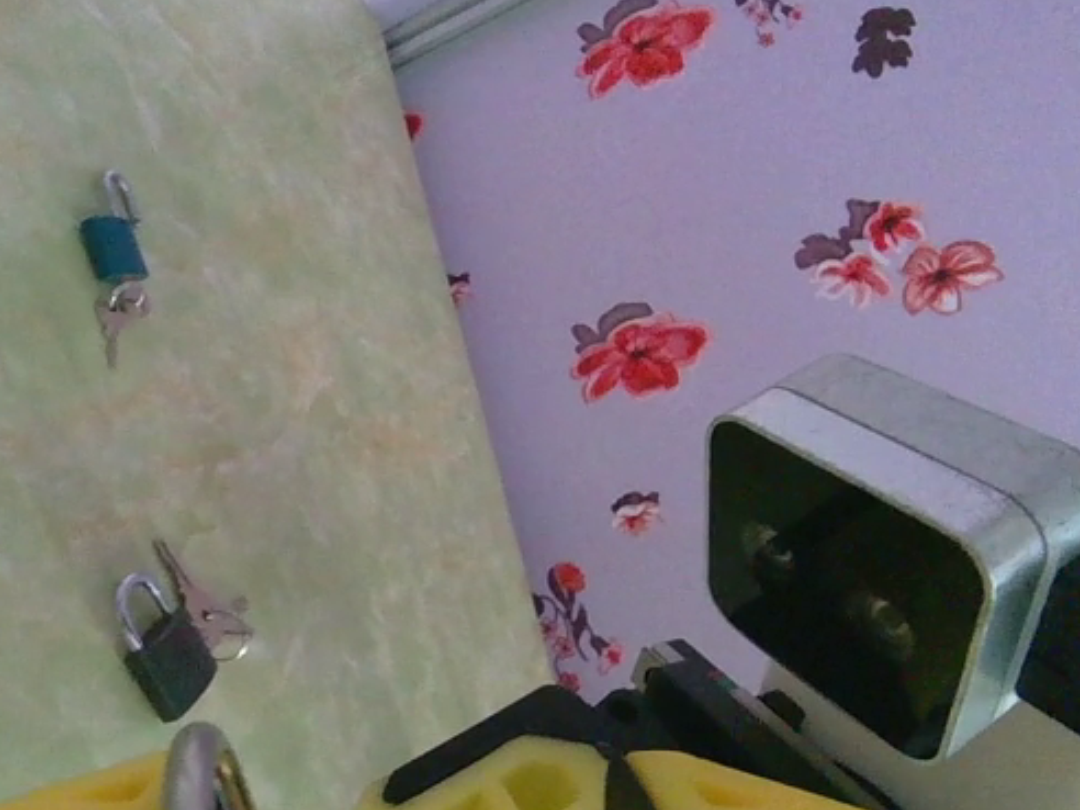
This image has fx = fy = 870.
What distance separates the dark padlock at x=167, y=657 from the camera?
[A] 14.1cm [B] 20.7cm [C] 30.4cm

C

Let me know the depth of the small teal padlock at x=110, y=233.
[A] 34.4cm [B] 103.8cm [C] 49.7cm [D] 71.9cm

A

